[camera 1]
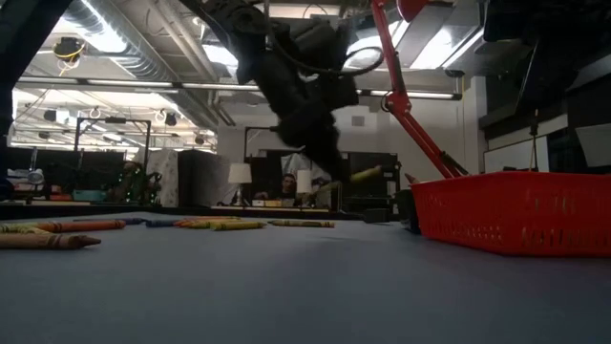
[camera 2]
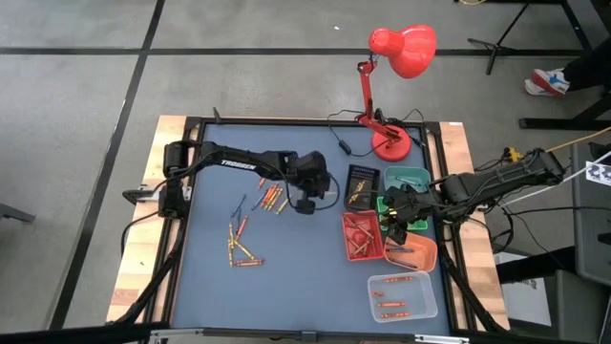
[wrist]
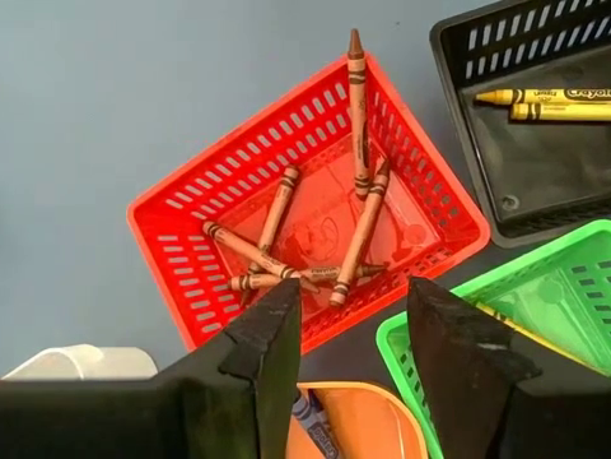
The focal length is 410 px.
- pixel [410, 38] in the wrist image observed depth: 253 mm.
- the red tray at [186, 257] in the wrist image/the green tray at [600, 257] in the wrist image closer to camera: The green tray.
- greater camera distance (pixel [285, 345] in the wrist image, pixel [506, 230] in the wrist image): Pixel [506, 230] in the wrist image.
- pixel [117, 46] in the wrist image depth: 311 mm.
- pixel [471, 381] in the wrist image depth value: 71 mm.
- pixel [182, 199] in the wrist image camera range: 236 mm.
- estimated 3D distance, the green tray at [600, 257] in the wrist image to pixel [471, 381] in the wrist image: 150 mm.
